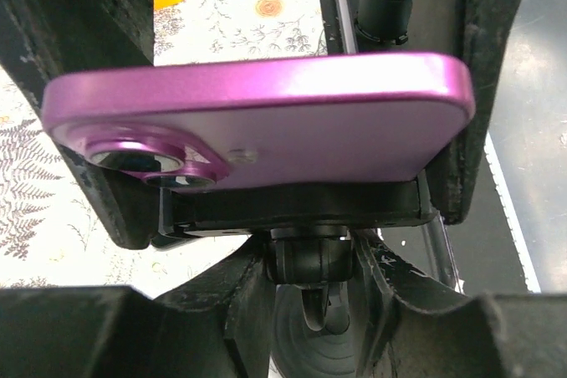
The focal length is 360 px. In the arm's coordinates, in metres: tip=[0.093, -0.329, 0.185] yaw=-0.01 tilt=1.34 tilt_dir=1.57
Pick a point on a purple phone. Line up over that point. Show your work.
Purple phone: at (329, 120)
Going straight down, the gripper lands at: (323, 296)
Offset right in the picture ≈ 0.005 m
Offset up in the picture ≈ -0.016 m, ignoring height (the point only appears above the landing spot because of the viewpoint)
Picture right, in the arm's axes = (cos(yaw), sin(yaw)) = (cos(-0.01), sin(-0.01)) = (1.000, -0.010)
Picture up, in the arm's axes = (-sin(yaw), cos(yaw)) = (0.010, 1.000)
Move = offset right * picture right + offset up * picture up = 0.005 * (1.000, -0.010) + (-0.016) * (0.010, 1.000) = (0.005, -0.016) m
New position = tip + move = (0.093, -0.329) + (0.005, -0.016) = (0.098, -0.345) m
Length of the move = sqrt(0.005^2 + (-0.016)^2) = 0.017 m
Already lined up (within 0.02 m)? 0.017 < 0.02, so yes
